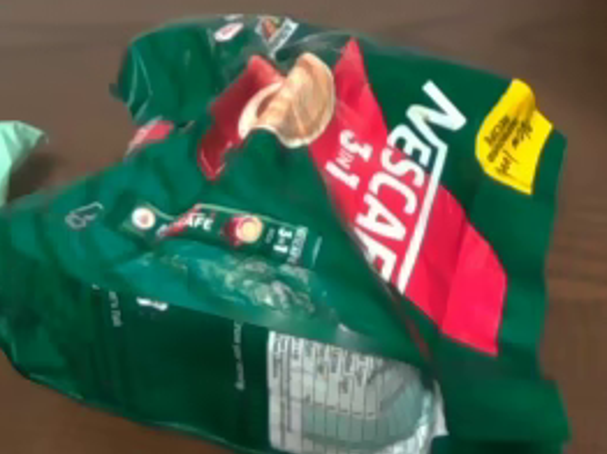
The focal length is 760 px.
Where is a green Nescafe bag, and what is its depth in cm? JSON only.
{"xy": [269, 290], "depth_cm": 23.3}
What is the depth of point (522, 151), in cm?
35.9
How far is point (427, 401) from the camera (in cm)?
23.5
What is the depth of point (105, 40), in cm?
55.8
